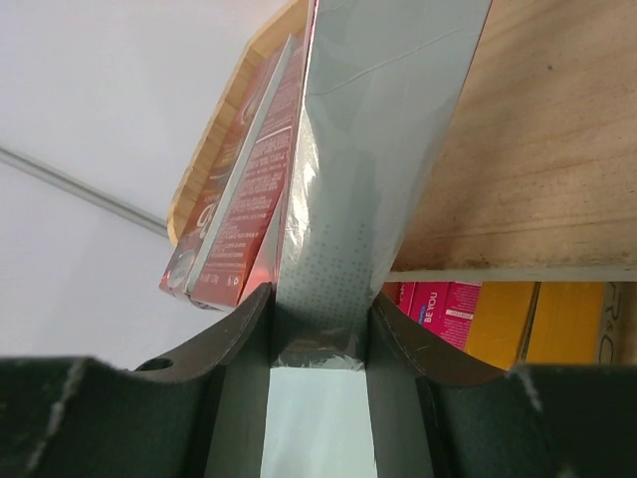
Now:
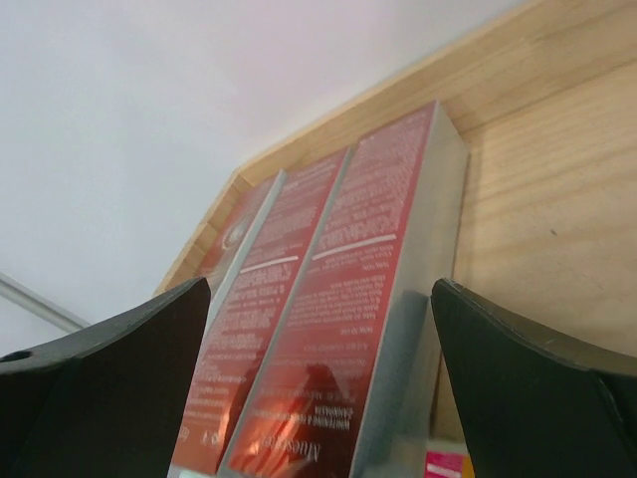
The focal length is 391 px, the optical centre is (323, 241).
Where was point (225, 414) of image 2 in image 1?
[243, 262]
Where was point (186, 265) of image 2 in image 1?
[210, 144]
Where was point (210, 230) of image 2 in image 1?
[228, 108]
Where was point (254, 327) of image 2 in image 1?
[265, 190]
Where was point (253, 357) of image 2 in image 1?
[264, 215]
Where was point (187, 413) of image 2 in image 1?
[217, 265]
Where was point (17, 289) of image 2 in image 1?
[81, 186]
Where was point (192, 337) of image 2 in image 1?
on the gripper
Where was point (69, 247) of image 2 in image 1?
[113, 141]
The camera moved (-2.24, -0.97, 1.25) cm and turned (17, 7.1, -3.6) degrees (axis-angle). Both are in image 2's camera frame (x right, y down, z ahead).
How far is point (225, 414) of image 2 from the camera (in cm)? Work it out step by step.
Match in image 1: (243, 262)
Lens distortion: small
Corrected for the turn = (243, 262) rotated by (-17, -7.1, 3.6) degrees = (179, 380)
Disparity in x = 179 - 225 = -46 px
Pixels from centre = 179 - 323 = -144 px
Depth = (focal length * move right - pixels from centre * move ahead) / disparity = (391 * (-2.24) - (-144) * 1.25) / (-46) = (-875.84 - (-180)) / (-46) = -695.84 / (-46) = 15.1 cm
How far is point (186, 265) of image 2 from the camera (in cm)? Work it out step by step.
Match in image 1: (210, 144)
Lens distortion: small
Corrected for the turn = (210, 144) rotated by (-17, -7.1, 3.6) degrees = (162, 252)
Disparity in x = 162 - 186 = -24 px
Pixels from centre = 162 - 323 = -161 px
Depth = (focal length * move right - pixels from centre * move ahead) / disparity = (391 * (-2.24) - (-161) * 1.25) / (-24) = (-875.84 - (-201.25)) / (-24) = -674.59 / (-24) = 28.1 cm
